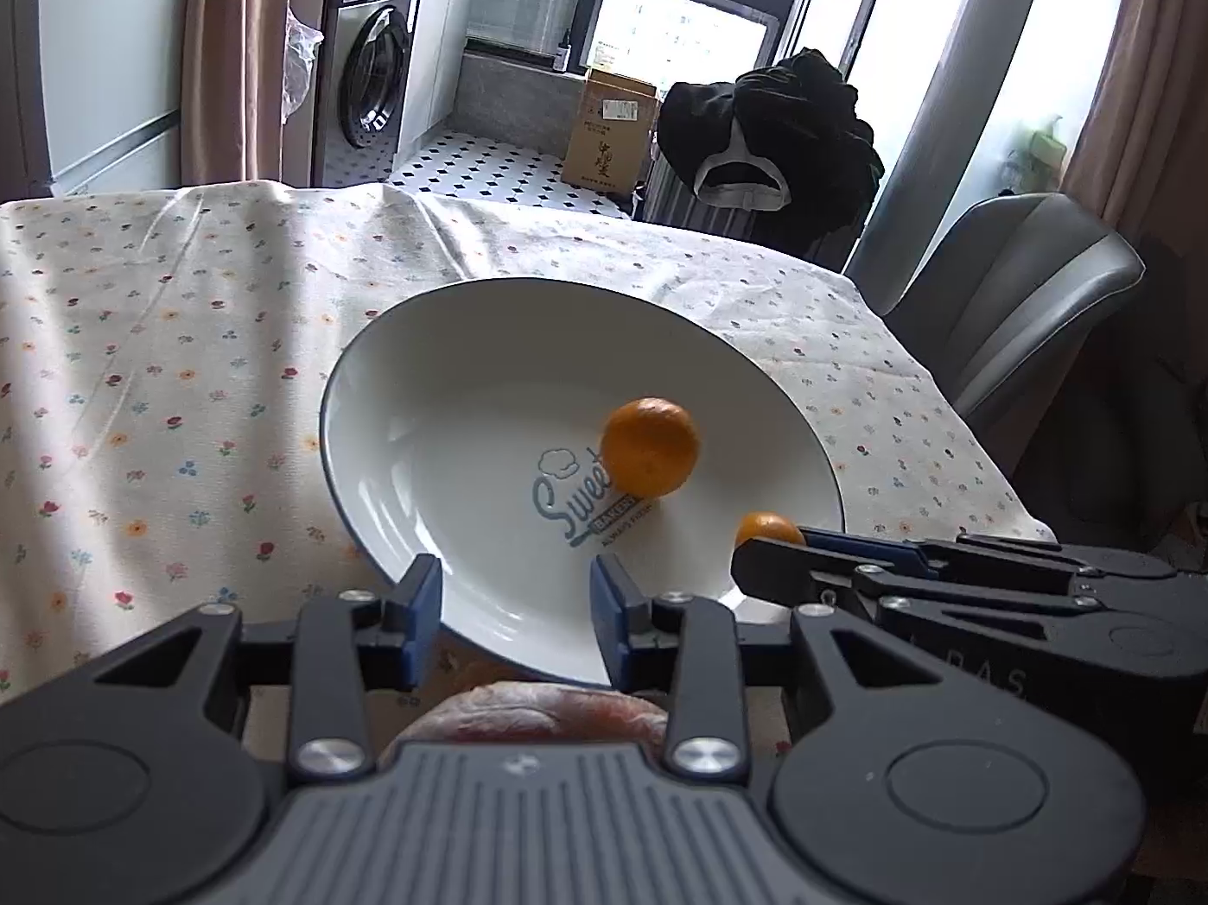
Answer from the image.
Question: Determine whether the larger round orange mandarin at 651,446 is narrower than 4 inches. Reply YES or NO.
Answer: YES

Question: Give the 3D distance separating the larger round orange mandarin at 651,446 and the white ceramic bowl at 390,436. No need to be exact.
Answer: The 3D distance between the larger round orange mandarin at 651,446 and the white ceramic bowl at 390,436 comes to 10 centimetres.

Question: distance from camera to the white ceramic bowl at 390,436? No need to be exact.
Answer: The white ceramic bowl at 390,436 has a depth from the camera of 24 centimetres.

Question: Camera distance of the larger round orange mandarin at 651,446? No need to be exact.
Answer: The depth of the larger round orange mandarin at 651,446 is 25 centimetres.

